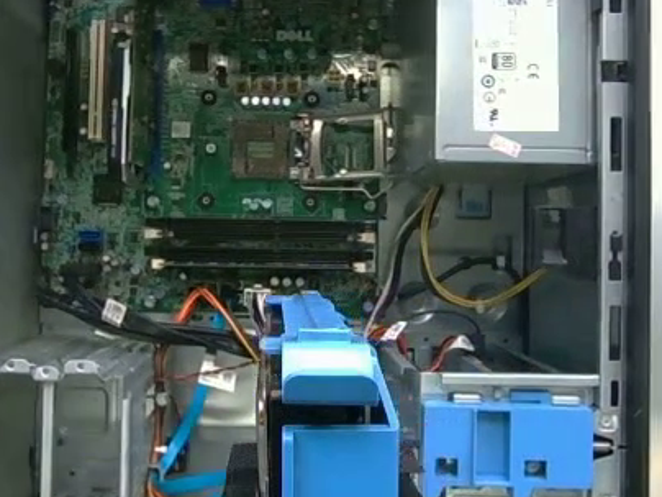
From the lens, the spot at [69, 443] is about 47.0cm away.
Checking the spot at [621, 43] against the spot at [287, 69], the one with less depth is the spot at [621, 43].
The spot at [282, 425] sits 11.8cm from the camera.
